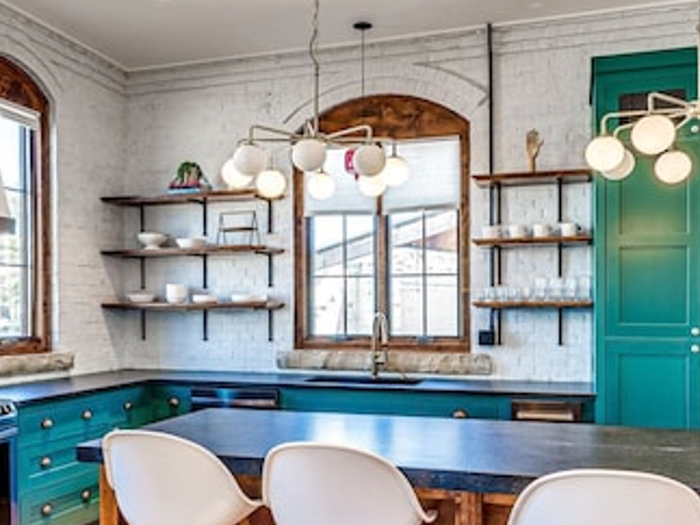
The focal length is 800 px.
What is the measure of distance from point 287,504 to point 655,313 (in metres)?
2.83

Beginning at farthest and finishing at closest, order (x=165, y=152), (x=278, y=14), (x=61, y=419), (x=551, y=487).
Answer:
(x=165, y=152)
(x=278, y=14)
(x=61, y=419)
(x=551, y=487)

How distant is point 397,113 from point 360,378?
5.96 ft

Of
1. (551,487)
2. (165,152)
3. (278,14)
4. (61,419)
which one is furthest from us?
(165,152)

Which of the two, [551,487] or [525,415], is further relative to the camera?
[525,415]

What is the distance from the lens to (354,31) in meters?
5.34

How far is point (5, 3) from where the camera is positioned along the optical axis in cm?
470

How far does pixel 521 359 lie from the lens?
5121mm

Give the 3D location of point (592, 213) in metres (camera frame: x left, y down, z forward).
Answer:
(-1.39, -0.26, 4.82)

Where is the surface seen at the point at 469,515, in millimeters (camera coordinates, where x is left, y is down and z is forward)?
(-347, 741, 2300)

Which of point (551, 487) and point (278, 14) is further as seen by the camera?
point (278, 14)

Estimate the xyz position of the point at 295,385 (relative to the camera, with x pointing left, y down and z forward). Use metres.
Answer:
(0.33, 0.75, 4.76)

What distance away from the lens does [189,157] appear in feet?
19.3

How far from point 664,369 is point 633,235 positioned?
2.40 feet

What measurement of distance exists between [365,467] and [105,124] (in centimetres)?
432

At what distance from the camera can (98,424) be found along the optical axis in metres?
4.46

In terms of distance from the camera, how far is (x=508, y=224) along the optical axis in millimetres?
5209

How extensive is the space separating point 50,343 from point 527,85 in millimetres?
3448

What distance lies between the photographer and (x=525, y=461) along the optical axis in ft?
7.78

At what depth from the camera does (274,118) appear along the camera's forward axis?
18.8 feet

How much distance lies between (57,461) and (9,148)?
199 centimetres

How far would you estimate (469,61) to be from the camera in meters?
5.39

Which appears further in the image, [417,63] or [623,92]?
[417,63]
